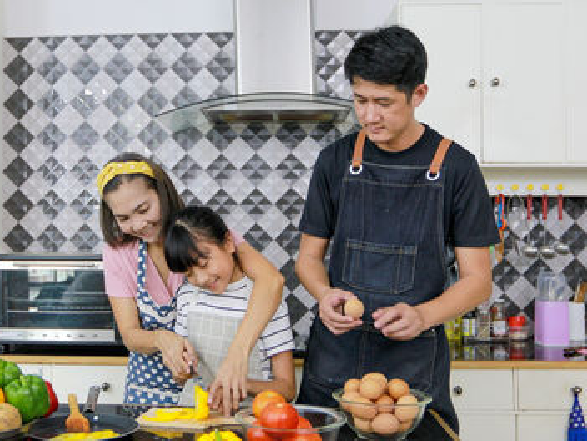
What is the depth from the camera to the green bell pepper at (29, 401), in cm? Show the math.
Opposite edges: (20, 375), (36, 419)
Physical size across the line of sight ≈ 8.3 cm
Size in the image = √((36 - 20)² + (419 - 375)²) = 47 px
Focal length ≈ 750 px
Distance = focal length · physical size / size in the image = 750 · 8.3 / 47 = 132.4 cm
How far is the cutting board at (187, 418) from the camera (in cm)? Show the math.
Opposite edges: (135, 420), (237, 420)
Physical size across the line of sight ≈ 18.5 cm
Size in the image = 237 - 135 = 102 px
Distance = focal length · physical size / size in the image = 750 · 18.5 / 102 = 136.0 cm
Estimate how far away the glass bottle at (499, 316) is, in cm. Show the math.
Opposite edges: (499, 298), (499, 338)
Physical size across the line of sight ≈ 16.1 cm
Size in the image = 338 - 298 = 40 px
Distance = focal length · physical size / size in the image = 750 · 16.1 / 40 = 301.9 cm
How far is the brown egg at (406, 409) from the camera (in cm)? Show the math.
Opposite edges: (406, 394), (406, 421)
Physical size across the line of sight ≈ 4.4 cm
Size in the image = 421 - 394 = 27 px
Distance = focal length · physical size / size in the image = 750 · 4.4 / 27 = 122.2 cm
